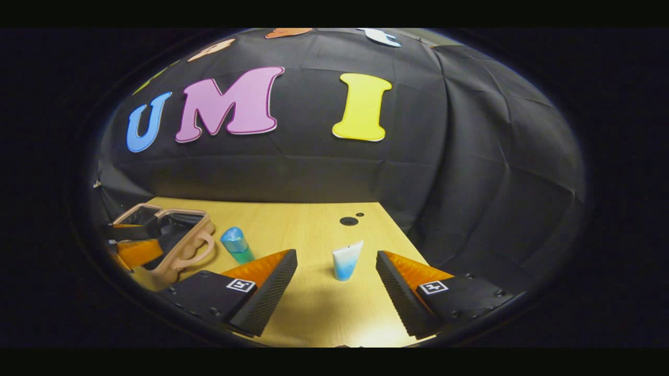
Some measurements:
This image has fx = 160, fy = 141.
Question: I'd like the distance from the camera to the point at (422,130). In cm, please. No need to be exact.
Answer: 42 centimeters

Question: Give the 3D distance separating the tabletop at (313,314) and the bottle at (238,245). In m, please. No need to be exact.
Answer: 0.16 meters

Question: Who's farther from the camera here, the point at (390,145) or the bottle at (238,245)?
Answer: the point at (390,145)

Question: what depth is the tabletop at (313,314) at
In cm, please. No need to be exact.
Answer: 17 centimeters

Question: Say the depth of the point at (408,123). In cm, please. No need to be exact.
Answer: 40 centimeters

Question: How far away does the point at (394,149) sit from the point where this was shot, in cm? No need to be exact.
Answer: 46 centimeters

